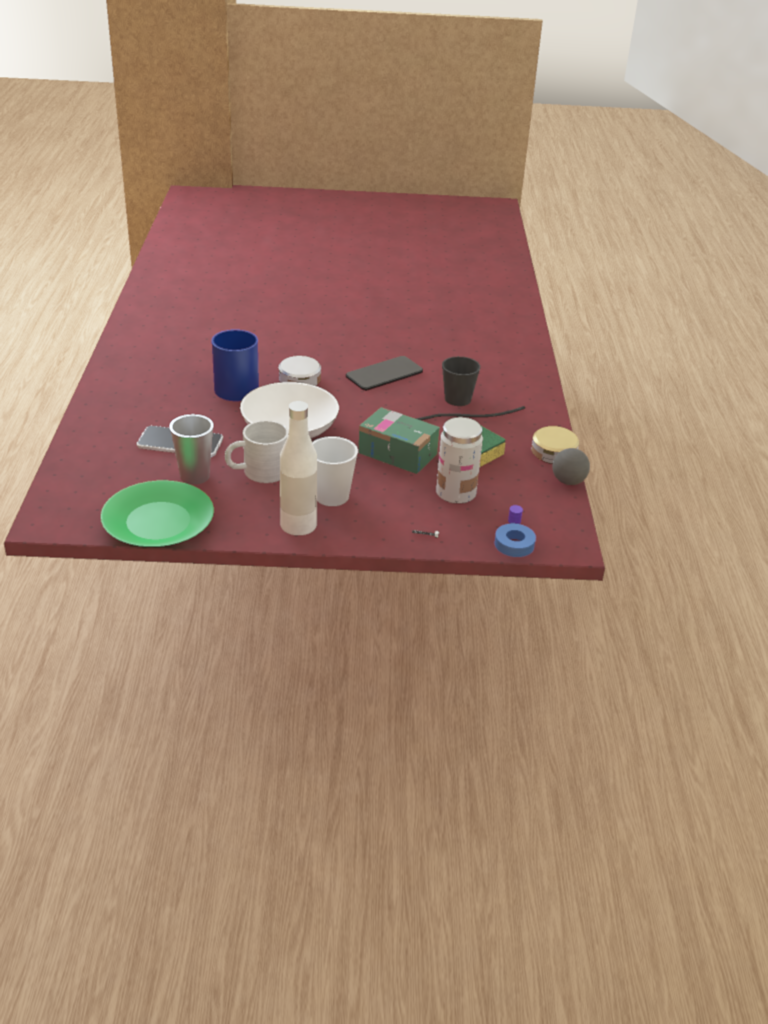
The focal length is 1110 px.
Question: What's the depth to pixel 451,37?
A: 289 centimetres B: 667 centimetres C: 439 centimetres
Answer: A

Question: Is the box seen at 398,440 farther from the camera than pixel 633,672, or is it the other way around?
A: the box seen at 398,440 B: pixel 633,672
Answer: B

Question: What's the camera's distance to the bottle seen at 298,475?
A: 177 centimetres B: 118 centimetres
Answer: A

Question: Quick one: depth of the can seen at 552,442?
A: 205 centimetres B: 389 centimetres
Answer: A

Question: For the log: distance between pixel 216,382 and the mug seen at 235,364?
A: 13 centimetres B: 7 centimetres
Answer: B

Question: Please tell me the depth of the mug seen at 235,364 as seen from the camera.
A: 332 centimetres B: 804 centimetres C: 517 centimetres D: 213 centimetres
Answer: D

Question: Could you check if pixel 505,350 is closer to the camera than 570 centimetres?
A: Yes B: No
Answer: A

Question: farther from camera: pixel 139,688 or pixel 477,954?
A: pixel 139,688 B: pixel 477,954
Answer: A

